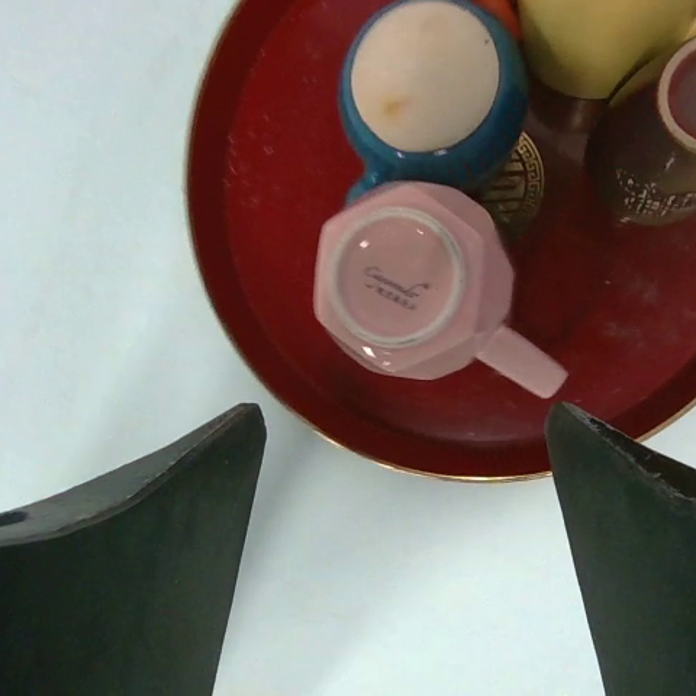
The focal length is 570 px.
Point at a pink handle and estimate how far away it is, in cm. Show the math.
Pixel: (509, 354)
Endpoints: (512, 381), (534, 347)
Span in the image = √((534 − 512)² + (381 − 347)²) = 40 px
Physical span ≈ 1.6 cm
Depth = focal length × physical span / span in the image = 570 × 1.6 / 40 = 22.8 cm
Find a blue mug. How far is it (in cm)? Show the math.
Pixel: (432, 100)
Endpoints: (339, 104), (527, 88)
Span in the image = √((527 − 339)² + (104 − 88)²) = 189 px
Physical span ≈ 8.0 cm
Depth = focal length × physical span / span in the image = 570 × 8.0 / 189 = 24.1 cm
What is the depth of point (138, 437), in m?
0.34
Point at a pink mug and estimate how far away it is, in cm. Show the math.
Pixel: (412, 274)
Endpoints: (432, 378), (460, 192)
Span in the image = √((460 − 432)² + (378 − 192)²) = 188 px
Physical span ≈ 6.7 cm
Depth = focal length × physical span / span in the image = 570 × 6.7 / 188 = 20.3 cm
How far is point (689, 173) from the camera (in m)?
0.21
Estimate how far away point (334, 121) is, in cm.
30.5
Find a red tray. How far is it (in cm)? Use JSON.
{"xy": [648, 312], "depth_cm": 28.4}
